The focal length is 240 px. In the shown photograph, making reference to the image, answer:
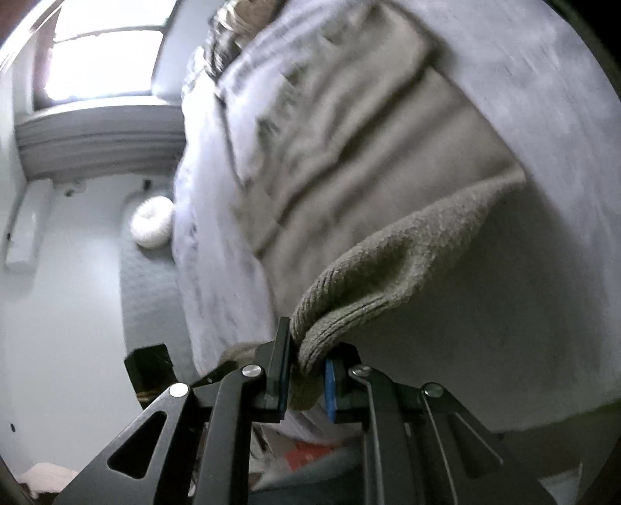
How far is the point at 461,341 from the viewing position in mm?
158

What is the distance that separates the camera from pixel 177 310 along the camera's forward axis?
1.30 meters

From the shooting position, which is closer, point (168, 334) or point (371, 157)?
point (371, 157)

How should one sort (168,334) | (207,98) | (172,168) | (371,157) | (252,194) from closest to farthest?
(371,157) → (252,194) → (207,98) → (168,334) → (172,168)

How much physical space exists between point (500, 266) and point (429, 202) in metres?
0.07

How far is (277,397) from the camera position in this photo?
0.224 ft

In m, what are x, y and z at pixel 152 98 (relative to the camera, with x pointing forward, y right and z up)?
(1.275, -1.257, 1.353)

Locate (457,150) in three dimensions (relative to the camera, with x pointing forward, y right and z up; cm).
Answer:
(13.8, 11.2, 8.6)

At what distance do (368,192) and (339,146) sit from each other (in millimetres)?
74

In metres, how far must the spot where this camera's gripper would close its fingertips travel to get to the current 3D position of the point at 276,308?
0.28

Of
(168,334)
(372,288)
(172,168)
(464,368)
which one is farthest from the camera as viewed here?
(172,168)

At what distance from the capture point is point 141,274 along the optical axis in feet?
4.31

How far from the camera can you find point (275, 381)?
7.4 centimetres

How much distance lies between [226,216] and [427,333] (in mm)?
515

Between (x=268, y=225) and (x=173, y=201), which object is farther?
(x=173, y=201)

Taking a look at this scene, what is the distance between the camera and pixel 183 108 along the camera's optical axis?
3.781ft

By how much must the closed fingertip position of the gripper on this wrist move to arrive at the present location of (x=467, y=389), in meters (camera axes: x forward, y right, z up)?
(0.021, 0.136, -0.069)

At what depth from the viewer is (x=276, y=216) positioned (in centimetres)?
37.4

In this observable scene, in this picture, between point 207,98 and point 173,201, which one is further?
point 173,201

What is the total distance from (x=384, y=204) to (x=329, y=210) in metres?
0.08

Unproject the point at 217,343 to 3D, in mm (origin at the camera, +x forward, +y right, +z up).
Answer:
(739, -303, -261)

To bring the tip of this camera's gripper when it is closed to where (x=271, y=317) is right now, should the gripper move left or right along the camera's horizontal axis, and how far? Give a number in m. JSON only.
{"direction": "left", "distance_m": 0.065}

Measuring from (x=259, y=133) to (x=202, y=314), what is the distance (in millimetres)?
717

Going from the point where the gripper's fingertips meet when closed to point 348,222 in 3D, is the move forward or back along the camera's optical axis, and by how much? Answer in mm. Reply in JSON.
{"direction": "forward", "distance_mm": 114}

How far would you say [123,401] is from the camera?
1075 mm

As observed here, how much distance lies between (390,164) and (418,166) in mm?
31

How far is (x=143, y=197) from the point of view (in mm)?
1588
